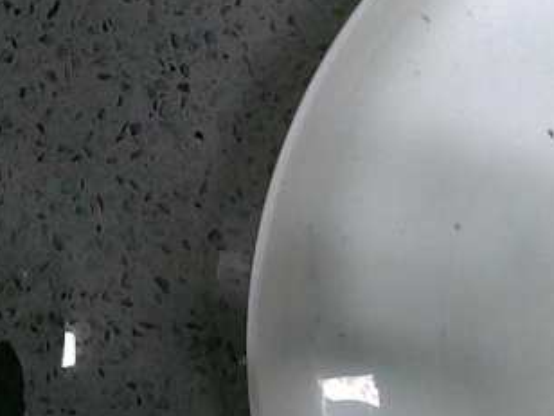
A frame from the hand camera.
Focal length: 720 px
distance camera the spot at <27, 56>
125 mm

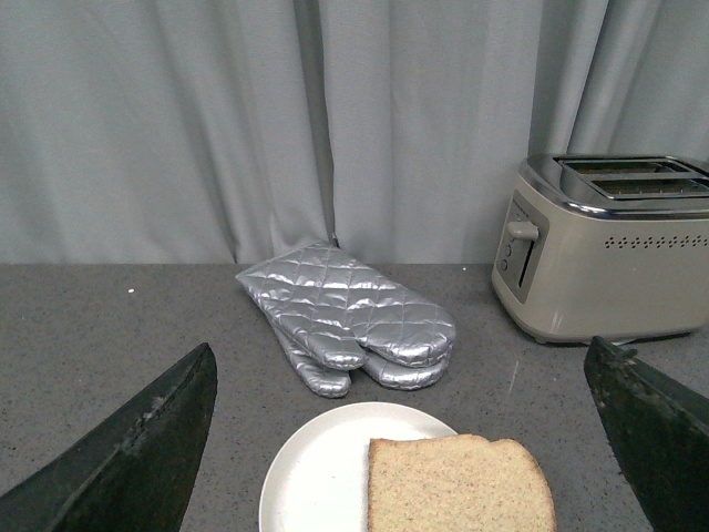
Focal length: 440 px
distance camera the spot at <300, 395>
461 mm

